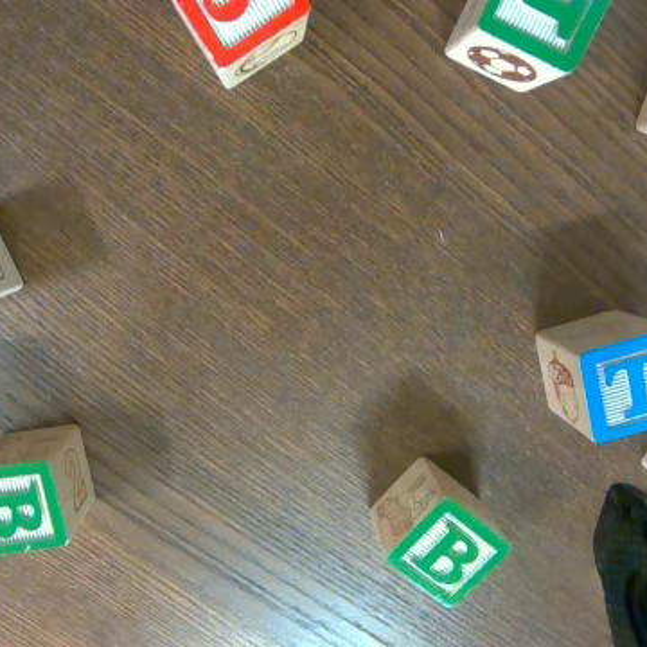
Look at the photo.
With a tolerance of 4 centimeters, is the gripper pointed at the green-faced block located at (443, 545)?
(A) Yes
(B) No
B
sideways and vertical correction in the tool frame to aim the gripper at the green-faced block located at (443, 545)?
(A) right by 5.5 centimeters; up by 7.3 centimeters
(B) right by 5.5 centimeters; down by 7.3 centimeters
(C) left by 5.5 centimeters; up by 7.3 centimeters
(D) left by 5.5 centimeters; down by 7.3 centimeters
B
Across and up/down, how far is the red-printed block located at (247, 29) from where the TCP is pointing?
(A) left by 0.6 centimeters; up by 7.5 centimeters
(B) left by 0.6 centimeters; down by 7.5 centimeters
A
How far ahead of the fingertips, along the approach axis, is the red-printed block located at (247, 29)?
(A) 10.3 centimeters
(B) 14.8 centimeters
A
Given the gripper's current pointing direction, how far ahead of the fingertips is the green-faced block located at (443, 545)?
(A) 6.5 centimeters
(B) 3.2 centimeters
A
